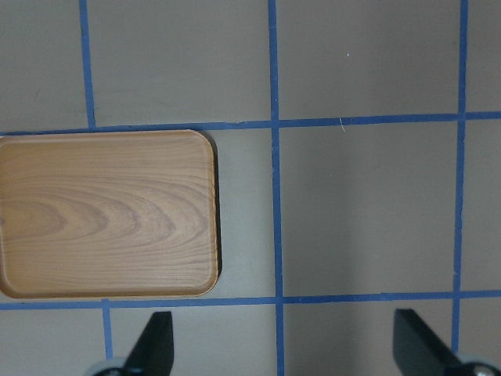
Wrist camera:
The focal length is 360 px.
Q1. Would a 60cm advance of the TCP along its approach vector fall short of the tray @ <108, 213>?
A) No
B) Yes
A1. A

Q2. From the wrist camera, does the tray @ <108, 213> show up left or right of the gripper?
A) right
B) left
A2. B

